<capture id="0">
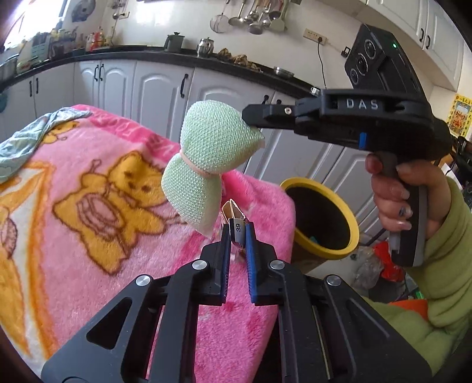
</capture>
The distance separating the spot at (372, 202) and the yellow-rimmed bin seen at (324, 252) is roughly 776 mm.
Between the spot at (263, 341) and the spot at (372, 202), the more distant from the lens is the spot at (372, 202).
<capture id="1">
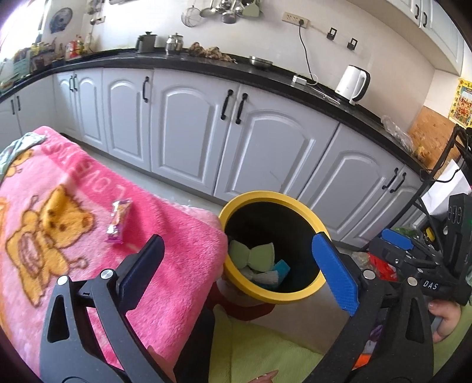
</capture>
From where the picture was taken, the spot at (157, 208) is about 274 mm away.
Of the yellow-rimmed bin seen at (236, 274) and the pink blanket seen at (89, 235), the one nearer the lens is the pink blanket.
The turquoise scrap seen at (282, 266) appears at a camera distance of 474 mm.
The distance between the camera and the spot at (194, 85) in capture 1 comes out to 628 mm.
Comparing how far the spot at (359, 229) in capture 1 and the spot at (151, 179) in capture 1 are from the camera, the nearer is the spot at (359, 229) in capture 1.
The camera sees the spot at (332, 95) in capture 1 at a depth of 816 mm.
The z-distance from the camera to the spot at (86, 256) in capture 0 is 153 mm.
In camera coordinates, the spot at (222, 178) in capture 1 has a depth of 881 mm.
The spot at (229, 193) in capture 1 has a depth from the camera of 928 mm.
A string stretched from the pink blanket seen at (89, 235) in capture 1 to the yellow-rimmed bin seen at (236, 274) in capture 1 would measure 251 mm.
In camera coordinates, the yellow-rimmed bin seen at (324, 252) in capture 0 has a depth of 339 mm.
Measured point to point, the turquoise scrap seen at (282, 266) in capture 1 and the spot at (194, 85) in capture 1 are 717 mm apart.
